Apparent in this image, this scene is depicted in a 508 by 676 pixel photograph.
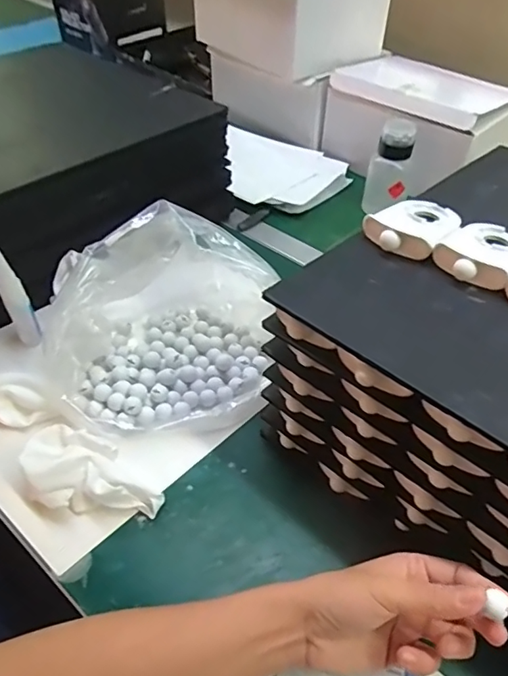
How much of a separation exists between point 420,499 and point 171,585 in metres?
0.191

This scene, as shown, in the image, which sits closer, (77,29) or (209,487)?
(209,487)

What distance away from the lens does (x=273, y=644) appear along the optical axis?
29.4 cm

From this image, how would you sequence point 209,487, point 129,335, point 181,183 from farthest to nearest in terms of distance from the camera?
point 181,183 → point 129,335 → point 209,487

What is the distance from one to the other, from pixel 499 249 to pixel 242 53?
0.642m

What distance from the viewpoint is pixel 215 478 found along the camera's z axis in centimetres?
43.3

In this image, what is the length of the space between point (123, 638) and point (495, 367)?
0.283 m

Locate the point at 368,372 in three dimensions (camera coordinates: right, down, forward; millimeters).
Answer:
(72, 23, 321)

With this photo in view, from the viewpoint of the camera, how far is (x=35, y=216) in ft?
1.704

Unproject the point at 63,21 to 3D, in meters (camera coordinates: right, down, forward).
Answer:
(-0.343, -0.564, 1.004)

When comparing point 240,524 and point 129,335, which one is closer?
point 240,524

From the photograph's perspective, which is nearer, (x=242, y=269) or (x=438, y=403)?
(x=438, y=403)

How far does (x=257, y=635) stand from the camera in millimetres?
293

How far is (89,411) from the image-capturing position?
18.08 inches

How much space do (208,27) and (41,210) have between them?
0.484 metres

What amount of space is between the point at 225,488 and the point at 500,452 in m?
0.225

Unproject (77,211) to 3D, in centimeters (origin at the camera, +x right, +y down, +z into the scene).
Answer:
(-18.4, -12.9, 55.7)

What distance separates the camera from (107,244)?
45.6 centimetres

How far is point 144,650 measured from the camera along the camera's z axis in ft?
0.948

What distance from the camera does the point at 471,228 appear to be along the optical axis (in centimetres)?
40.8

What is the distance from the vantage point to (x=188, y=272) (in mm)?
570

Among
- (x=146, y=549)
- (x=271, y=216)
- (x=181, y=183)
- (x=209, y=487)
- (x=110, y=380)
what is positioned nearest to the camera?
(x=146, y=549)

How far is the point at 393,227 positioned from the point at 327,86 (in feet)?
1.552
